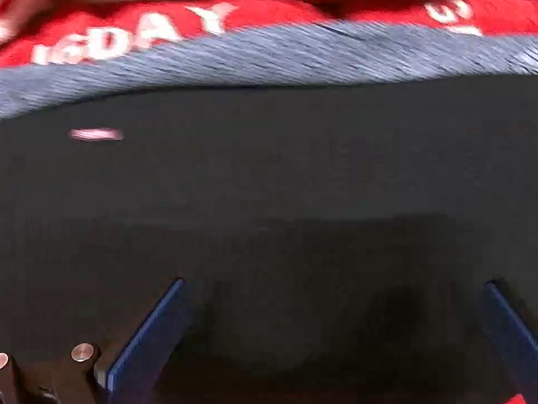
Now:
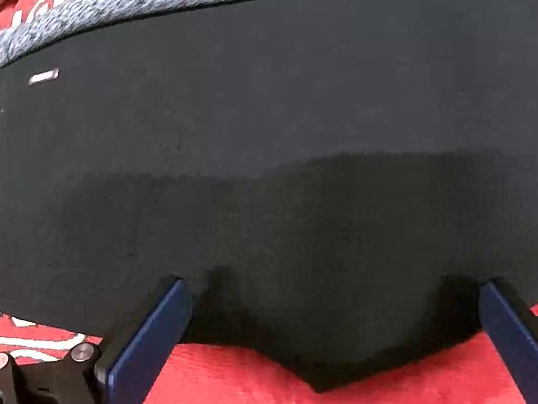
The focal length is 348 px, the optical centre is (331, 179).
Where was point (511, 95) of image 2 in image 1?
out of view
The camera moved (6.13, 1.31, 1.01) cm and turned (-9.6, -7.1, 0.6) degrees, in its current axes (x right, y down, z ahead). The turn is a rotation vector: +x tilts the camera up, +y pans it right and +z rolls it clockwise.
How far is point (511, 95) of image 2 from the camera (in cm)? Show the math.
Same point in image 1: out of view, so can't triangulate
Depth by eye ≈ 13.8 cm
